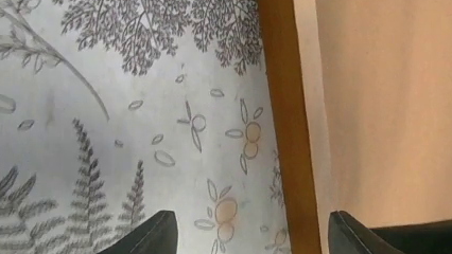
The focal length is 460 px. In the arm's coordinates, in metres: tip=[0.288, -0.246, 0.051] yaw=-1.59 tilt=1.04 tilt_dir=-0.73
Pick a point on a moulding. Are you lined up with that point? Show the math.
Moulding: pixel (287, 90)
Spot straight below the gripper: (174, 194)
Error right in the image ~ 0.055 m
Error up in the image ~ 0.040 m
Image right, in the arm's axes = (cos(yaw), sin(yaw)) = (cos(-1.59), sin(-1.59)) = (-0.019, -1.000)
Image up, in the arm's axes = (-sin(yaw), cos(yaw)) = (1.000, -0.019)
Move = error right * image right + error up * image up = 0.055 * (-0.019, -1.000) + 0.040 * (1.000, -0.019) = (0.039, -0.056) m
Target = tip + move = (0.288, -0.246) + (0.039, -0.056) = (0.327, -0.302) m
Distance to move = sqrt(0.039**2 + (-0.056)**2) = 0.068 m
Lined up (within 0.02 m)? 0.068 >= 0.02, so no
